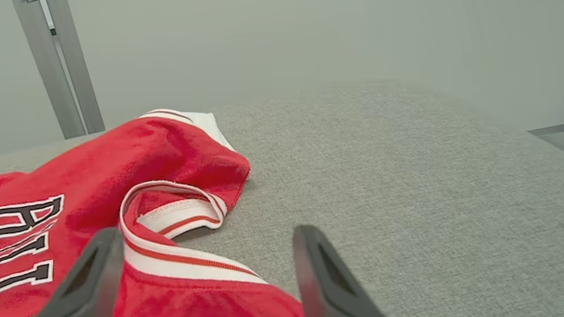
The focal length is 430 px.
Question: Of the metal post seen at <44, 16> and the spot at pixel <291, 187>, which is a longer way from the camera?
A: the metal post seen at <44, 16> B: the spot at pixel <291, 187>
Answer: A

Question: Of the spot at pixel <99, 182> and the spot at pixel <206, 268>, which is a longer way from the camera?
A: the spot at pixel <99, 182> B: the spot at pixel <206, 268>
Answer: A

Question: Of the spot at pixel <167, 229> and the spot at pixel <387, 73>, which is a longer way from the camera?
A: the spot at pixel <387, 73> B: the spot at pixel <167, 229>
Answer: A

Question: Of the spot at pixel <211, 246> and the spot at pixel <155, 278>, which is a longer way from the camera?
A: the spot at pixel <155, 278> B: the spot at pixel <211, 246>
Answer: B

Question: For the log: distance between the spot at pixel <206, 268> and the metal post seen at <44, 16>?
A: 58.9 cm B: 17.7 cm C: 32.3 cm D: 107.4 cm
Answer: A

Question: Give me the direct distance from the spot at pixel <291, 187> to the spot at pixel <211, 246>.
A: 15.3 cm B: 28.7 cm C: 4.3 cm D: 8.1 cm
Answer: D

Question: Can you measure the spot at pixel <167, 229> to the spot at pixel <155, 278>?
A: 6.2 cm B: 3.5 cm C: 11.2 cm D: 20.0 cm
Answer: A

